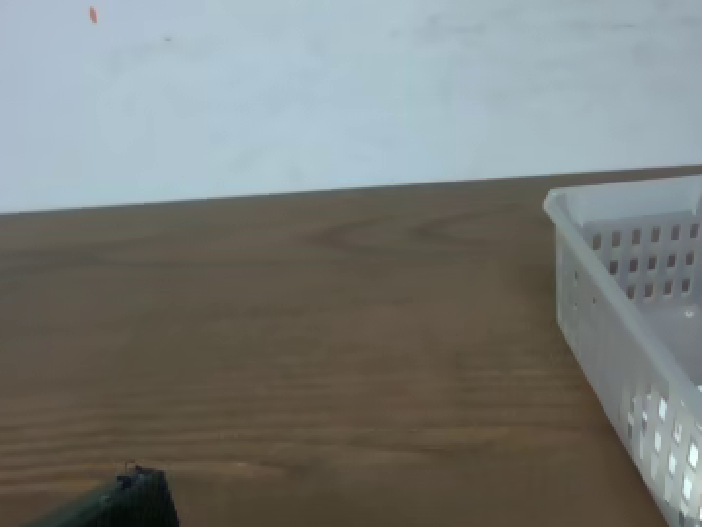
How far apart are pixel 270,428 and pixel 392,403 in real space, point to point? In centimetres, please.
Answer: 6.7 centimetres
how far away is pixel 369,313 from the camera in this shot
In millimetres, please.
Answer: 436 millimetres
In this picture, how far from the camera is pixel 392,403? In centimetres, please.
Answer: 35.6 centimetres
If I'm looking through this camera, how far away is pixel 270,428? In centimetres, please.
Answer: 35.2 centimetres
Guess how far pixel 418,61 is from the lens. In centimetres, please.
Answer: 54.8 centimetres
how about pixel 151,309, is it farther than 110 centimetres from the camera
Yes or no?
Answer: no
